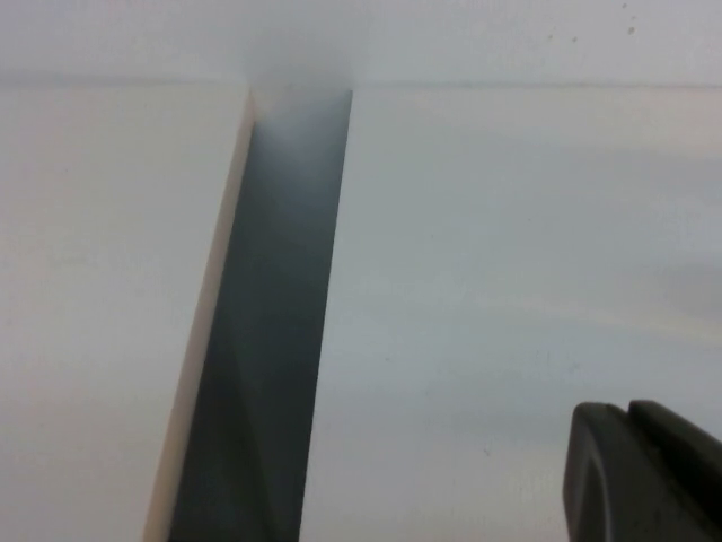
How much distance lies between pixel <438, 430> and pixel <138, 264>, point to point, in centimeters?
20.1
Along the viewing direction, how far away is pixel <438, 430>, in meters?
0.319
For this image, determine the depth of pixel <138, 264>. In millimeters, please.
401
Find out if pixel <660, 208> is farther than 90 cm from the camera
No.
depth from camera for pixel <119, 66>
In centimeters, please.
50.5
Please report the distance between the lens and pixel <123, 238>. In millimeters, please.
415
